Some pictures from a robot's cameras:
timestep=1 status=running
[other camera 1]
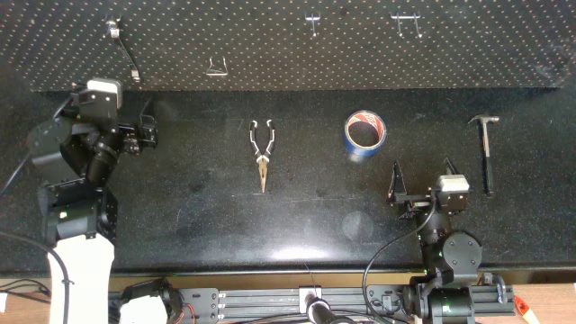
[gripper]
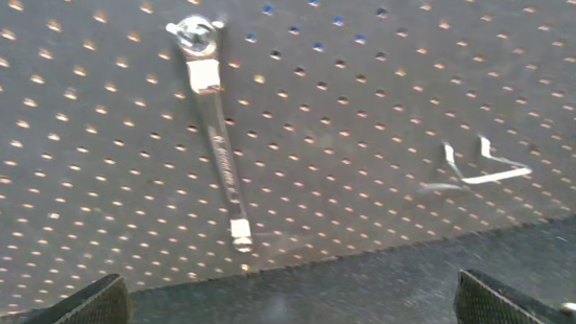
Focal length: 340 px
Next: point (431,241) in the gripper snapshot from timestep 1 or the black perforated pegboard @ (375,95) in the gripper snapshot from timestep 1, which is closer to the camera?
The black perforated pegboard @ (375,95) in the gripper snapshot from timestep 1
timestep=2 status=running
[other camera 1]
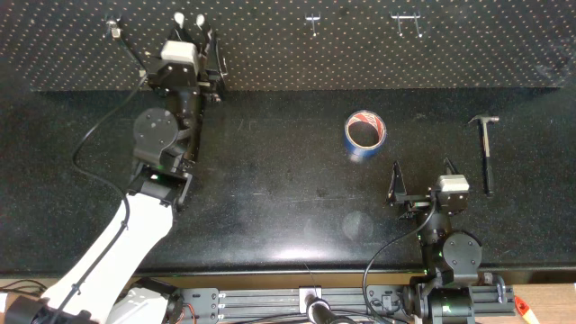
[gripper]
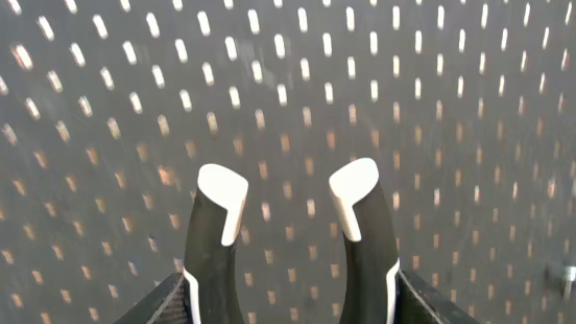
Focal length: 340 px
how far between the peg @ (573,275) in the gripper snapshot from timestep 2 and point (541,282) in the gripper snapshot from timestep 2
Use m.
0.022 meters
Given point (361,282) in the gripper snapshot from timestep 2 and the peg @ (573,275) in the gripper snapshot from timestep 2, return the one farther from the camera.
The peg @ (573,275) in the gripper snapshot from timestep 2
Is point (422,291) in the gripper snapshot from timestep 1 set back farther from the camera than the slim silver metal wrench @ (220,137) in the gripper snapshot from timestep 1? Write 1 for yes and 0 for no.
1
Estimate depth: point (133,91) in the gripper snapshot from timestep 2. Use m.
0.172 meters
